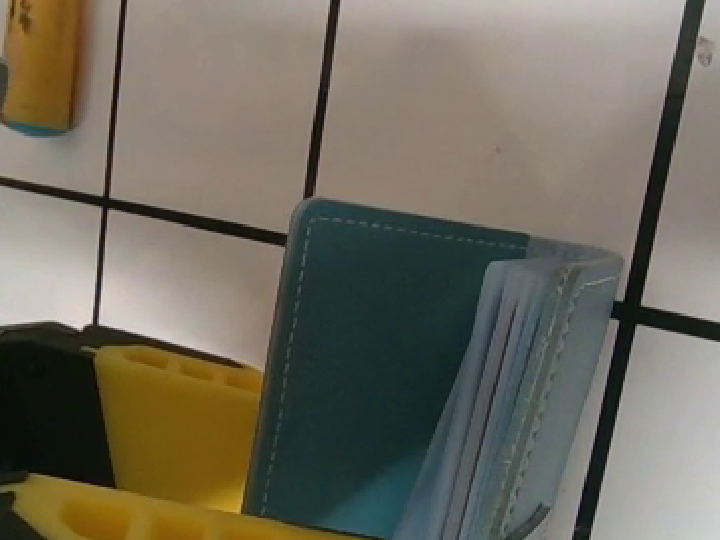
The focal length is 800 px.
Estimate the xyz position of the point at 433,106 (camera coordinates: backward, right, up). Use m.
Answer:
(-0.210, 0.019, 0.041)

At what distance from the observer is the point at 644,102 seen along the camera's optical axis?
176mm

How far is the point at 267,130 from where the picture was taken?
9.73 inches

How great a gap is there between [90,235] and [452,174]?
6.30 inches

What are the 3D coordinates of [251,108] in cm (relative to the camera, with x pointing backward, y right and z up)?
(-25.2, -3.3, 4.9)

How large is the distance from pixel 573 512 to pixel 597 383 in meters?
0.031

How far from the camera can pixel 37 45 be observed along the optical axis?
0.954 ft

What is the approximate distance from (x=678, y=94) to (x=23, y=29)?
0.736 feet

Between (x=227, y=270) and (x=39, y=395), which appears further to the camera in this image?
(x=227, y=270)

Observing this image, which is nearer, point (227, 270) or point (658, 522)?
point (658, 522)

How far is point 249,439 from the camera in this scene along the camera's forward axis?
0.587 ft

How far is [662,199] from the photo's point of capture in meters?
0.173

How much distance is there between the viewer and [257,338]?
9.79 inches

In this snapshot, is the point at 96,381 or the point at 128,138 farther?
the point at 128,138

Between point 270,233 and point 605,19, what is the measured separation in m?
0.113

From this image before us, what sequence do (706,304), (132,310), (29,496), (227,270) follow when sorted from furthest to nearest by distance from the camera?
(132,310), (227,270), (706,304), (29,496)

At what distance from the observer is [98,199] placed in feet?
0.989

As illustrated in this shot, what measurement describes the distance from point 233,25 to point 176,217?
0.211ft

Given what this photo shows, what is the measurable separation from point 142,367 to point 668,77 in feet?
0.424

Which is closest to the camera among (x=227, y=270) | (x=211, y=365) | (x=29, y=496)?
(x=29, y=496)

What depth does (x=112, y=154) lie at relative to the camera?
296 mm

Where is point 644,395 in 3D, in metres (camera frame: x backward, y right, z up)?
(-0.173, 0.063, -0.028)

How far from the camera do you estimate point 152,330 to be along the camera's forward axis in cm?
28.2
